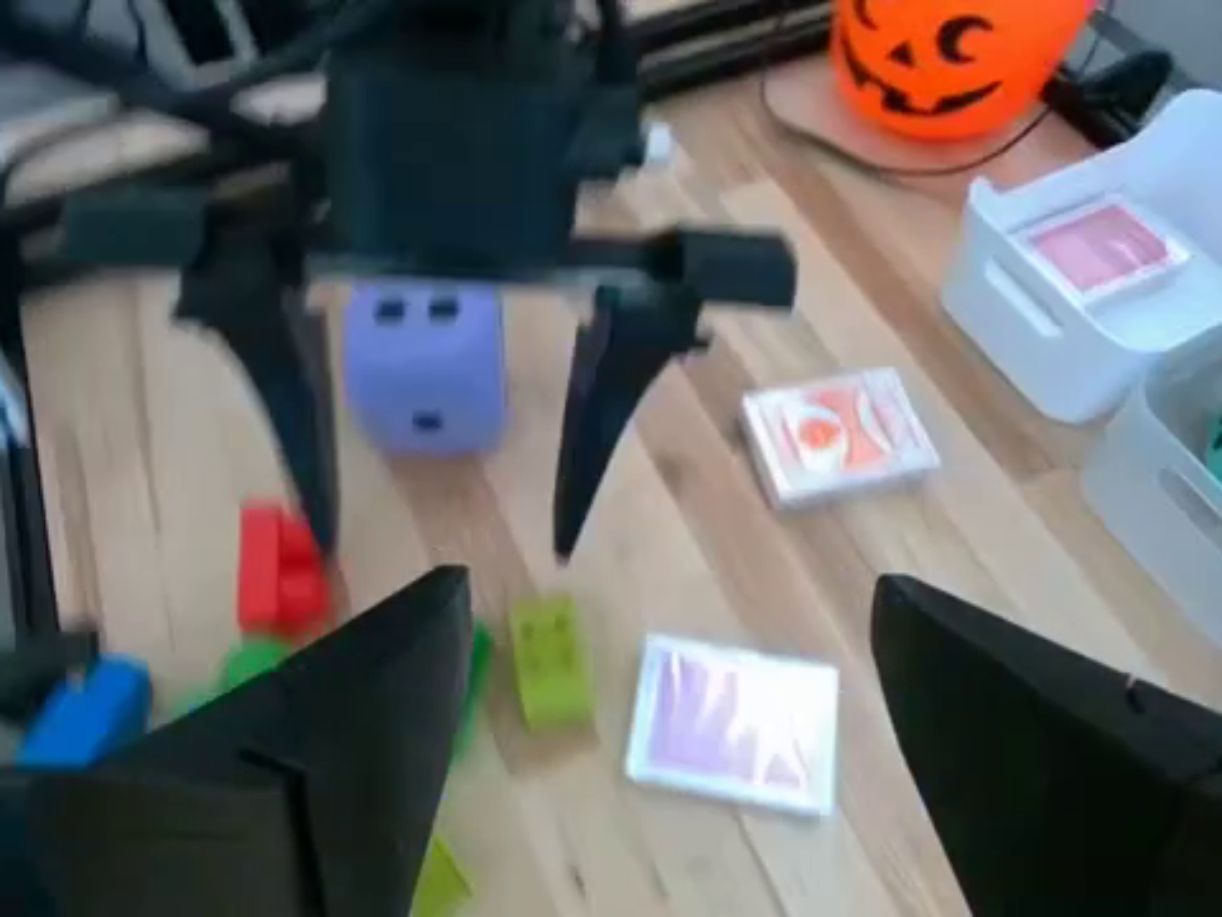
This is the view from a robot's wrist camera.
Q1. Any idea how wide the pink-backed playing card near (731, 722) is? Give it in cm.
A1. around 9.3 cm

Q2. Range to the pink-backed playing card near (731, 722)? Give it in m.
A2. around 0.377 m

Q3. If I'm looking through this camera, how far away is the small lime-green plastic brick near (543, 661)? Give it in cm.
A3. around 39.3 cm

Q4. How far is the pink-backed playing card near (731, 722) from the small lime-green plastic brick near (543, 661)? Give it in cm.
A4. around 9.2 cm

